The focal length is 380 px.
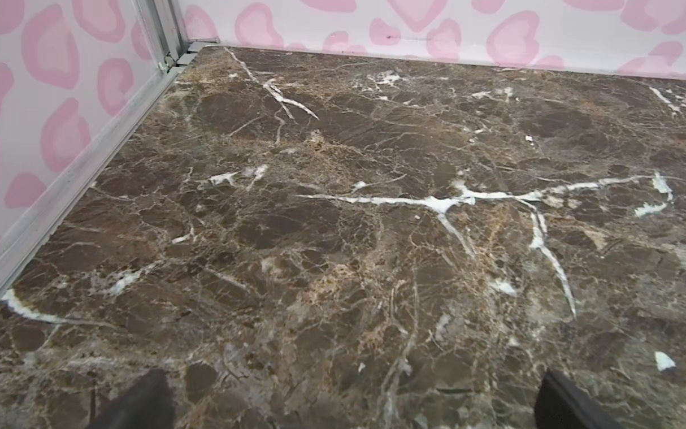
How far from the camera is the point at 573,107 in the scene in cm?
34.7

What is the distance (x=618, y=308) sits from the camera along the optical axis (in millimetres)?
223

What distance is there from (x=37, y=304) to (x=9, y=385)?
0.042 meters

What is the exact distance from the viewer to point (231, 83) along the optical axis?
37.4 cm

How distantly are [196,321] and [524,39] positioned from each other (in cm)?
41.9

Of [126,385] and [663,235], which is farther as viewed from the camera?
[663,235]

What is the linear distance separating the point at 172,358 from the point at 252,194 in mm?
112

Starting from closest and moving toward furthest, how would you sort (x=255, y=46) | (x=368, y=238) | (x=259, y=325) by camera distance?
(x=259, y=325)
(x=368, y=238)
(x=255, y=46)

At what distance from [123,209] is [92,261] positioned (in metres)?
0.041

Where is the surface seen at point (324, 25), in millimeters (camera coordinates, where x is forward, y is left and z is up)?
(431, 23, 209)

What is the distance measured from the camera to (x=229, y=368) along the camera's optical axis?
20.5cm

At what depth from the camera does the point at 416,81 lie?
376mm

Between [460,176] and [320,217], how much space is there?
0.368 ft

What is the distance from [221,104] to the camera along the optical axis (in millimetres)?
352

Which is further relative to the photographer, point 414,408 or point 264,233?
point 264,233

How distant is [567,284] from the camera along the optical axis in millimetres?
233

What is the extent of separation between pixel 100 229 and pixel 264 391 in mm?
157

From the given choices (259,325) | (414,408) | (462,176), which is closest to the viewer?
(414,408)

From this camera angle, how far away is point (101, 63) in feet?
1.238

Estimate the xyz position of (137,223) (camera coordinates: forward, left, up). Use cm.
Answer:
(26.4, 14.0, -0.4)

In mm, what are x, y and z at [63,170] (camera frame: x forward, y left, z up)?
(353, 257, 40)

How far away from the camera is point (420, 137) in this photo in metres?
0.321
